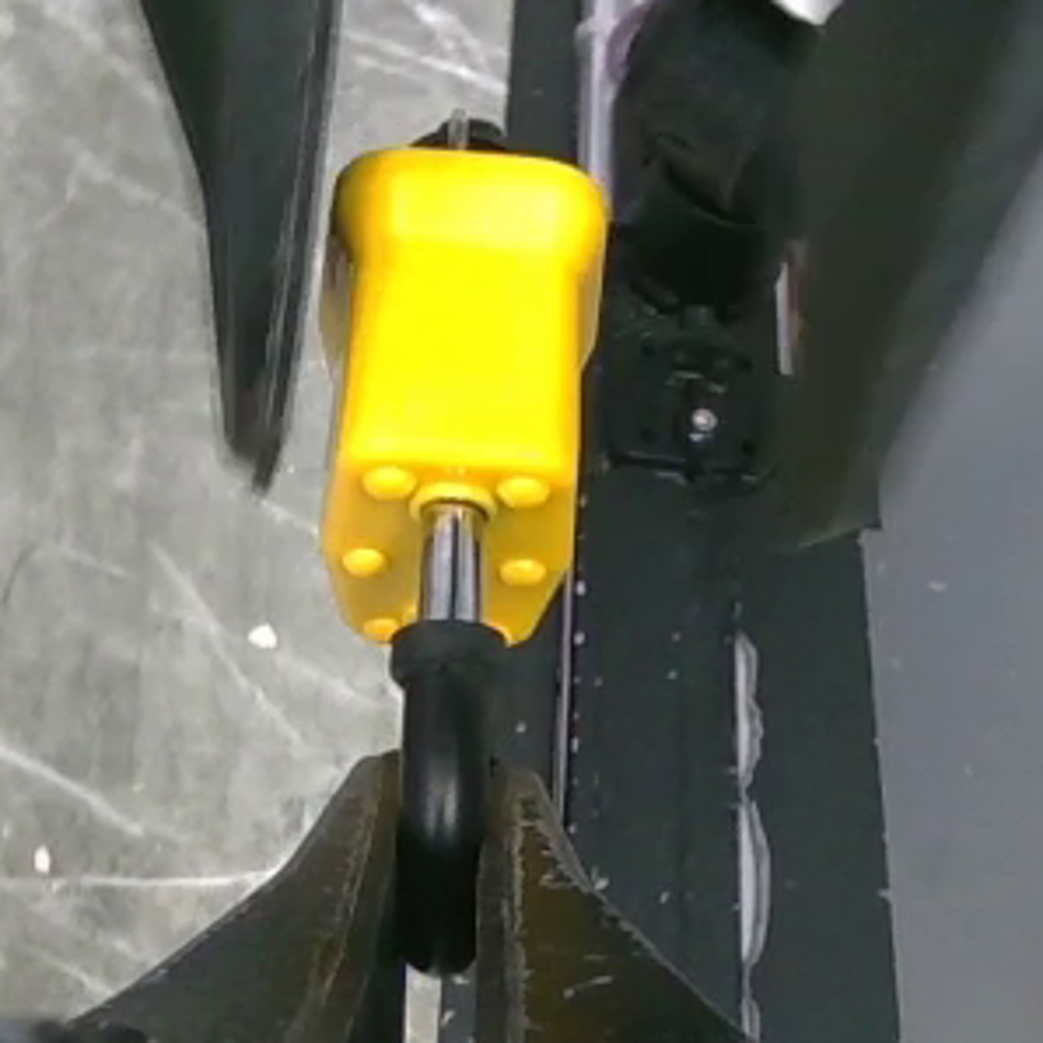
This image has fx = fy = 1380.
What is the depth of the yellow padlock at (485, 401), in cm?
12.8
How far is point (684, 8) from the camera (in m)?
0.45
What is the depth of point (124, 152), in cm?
56.5
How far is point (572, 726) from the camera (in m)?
0.49
